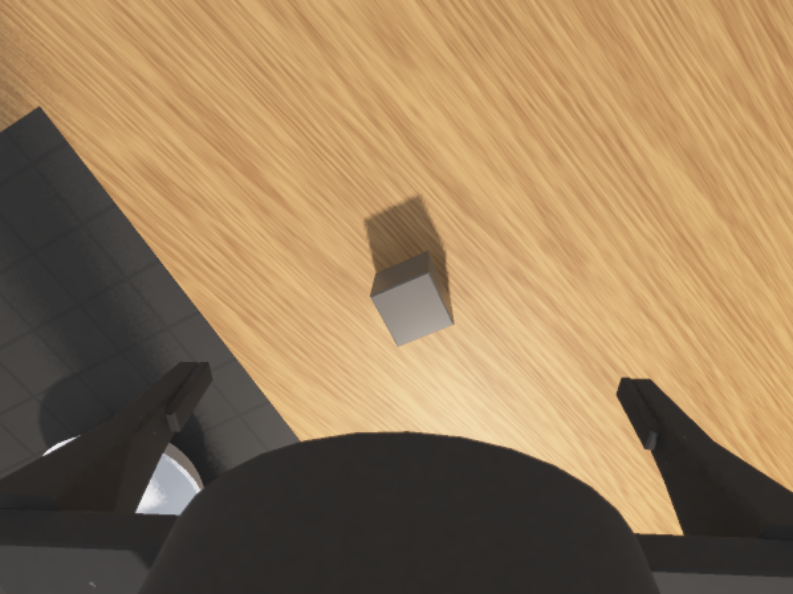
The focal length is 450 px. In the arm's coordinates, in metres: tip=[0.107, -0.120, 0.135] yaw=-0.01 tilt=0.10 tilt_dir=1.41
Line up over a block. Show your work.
Block: at (411, 298)
Spot straight below the gripper: (416, 244)
Error right in the image ≈ -0.002 m
Error up in the image ≈ -0.017 m
Image right, in the arm's axes = (cos(yaw), sin(yaw)) = (cos(-0.01), sin(-0.01)) = (1.000, -0.010)
Image up, in the arm's axes = (-sin(yaw), cos(yaw)) = (0.010, 1.000)
Move = error right * image right + error up * image up = -0.002 * (1.000, -0.010) + (-0.017) * (0.010, 1.000) = (-0.002, -0.017) m
Target = tip + move = (0.107, -0.120) + (-0.002, -0.017) = (0.105, -0.137) m
Length of the move = sqrt((-0.002)^2 + (-0.017)^2) = 0.017 m
Lined up to begin with (within 0.02 m)? 0.017 < 0.02, so yes
